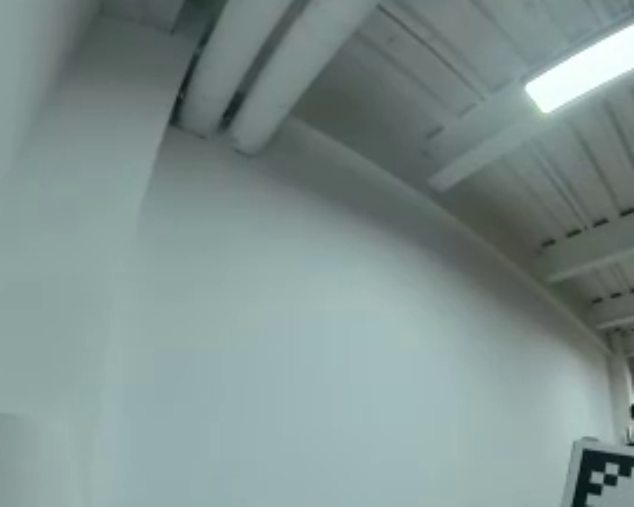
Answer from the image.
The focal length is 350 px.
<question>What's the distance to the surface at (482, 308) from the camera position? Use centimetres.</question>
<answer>About 215 cm.</answer>
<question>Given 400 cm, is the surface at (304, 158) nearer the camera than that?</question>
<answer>Yes.</answer>
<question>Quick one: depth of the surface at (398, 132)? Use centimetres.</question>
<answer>About 226 cm.</answer>
